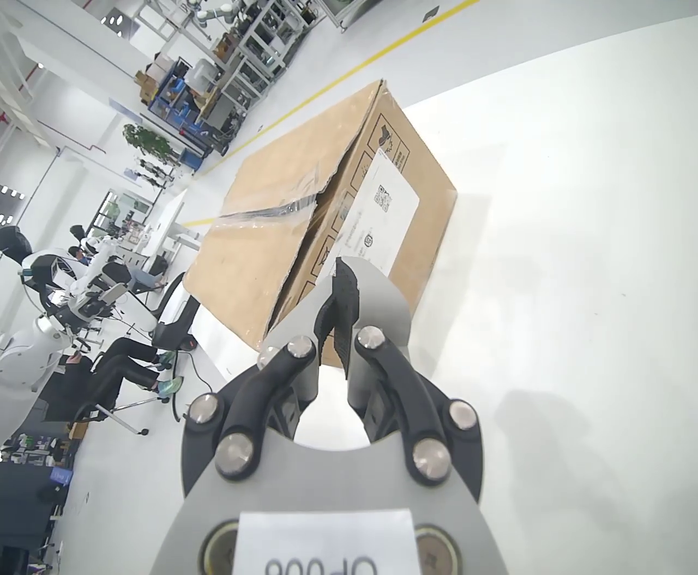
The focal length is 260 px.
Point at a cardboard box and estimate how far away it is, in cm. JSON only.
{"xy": [292, 212], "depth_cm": 22.6}
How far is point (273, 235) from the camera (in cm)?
23.7
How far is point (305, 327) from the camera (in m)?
0.098
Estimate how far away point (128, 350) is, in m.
2.153
